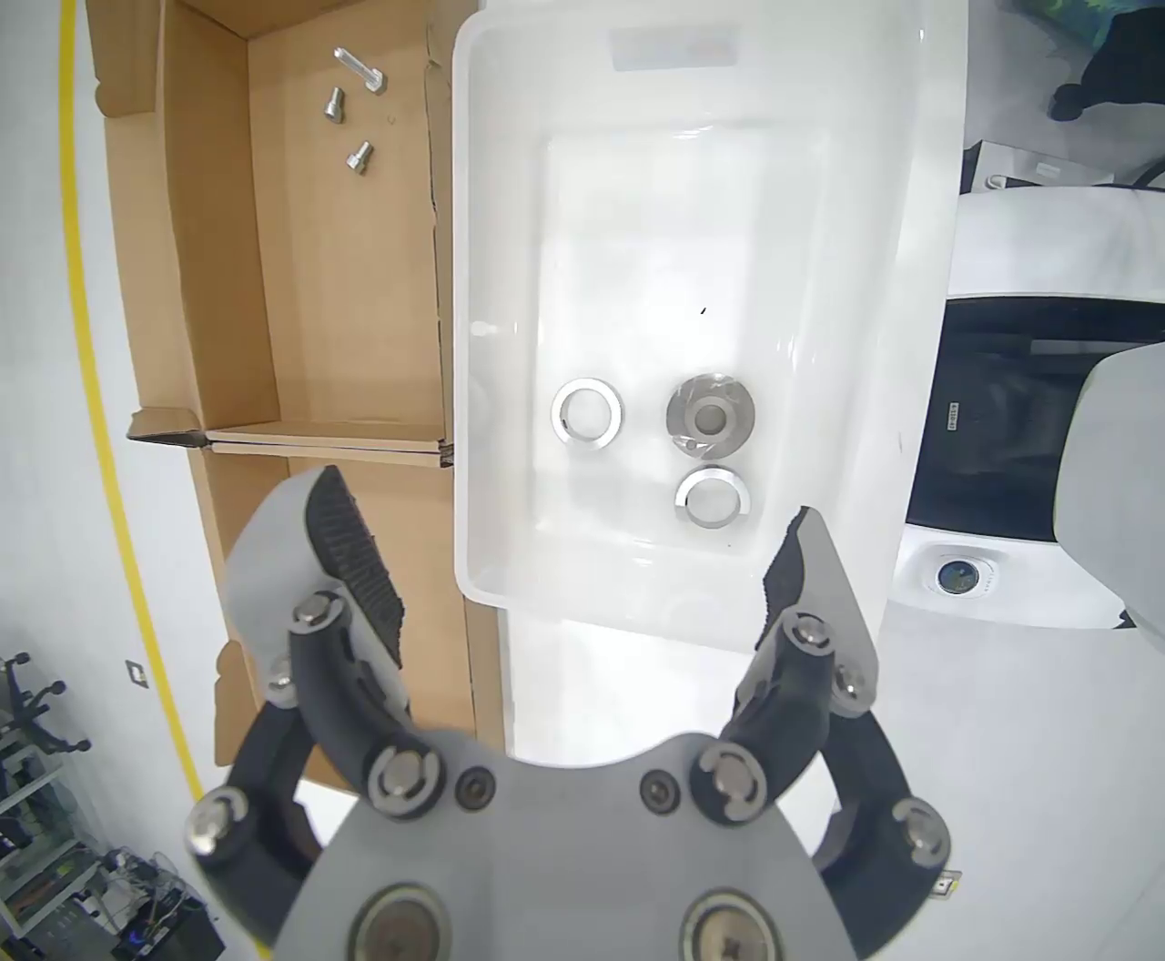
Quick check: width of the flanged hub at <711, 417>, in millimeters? 56 mm
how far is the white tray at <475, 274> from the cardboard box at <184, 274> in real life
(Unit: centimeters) 25 cm
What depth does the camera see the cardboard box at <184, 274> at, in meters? 0.30 m
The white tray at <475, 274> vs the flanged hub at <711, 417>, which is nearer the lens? the white tray
